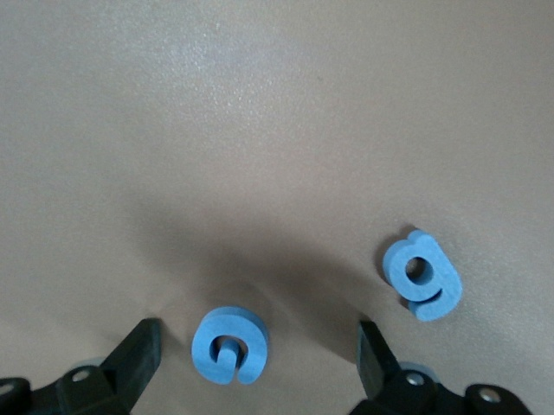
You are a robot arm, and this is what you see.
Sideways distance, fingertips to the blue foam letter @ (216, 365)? left 1.6cm
